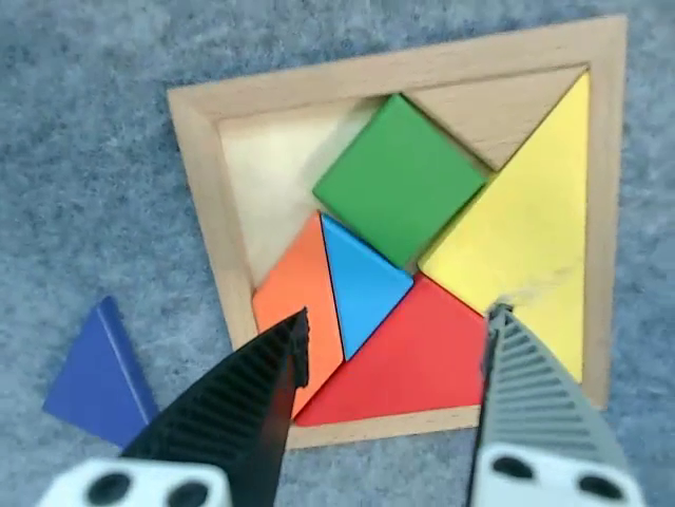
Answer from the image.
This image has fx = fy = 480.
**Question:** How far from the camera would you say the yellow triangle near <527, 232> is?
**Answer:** 5.4 in

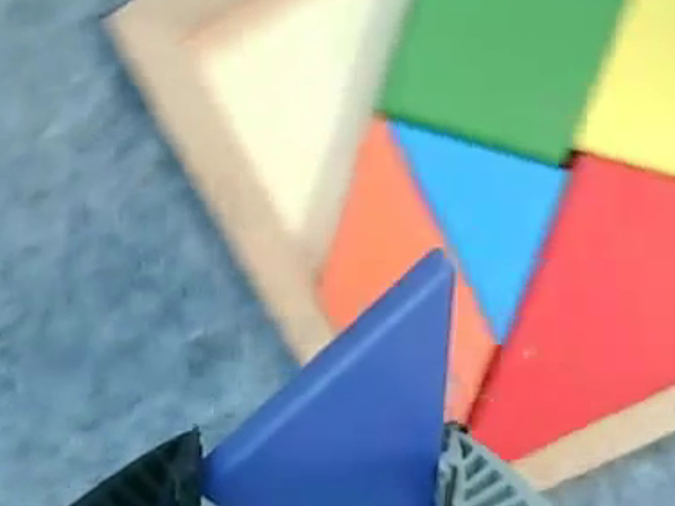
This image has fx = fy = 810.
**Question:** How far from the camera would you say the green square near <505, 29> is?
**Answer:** 5.6 in

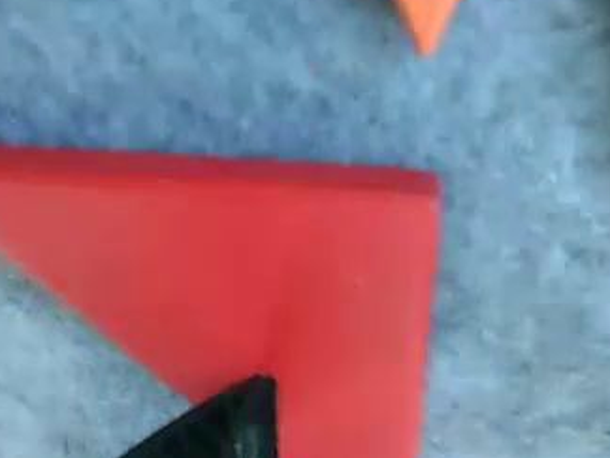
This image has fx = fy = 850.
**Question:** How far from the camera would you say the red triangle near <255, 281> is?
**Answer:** 4.3 in

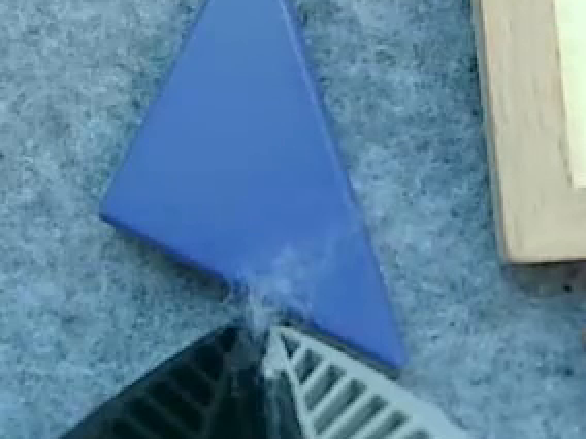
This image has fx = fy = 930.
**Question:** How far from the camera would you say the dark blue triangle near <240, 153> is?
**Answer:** 4.8 in

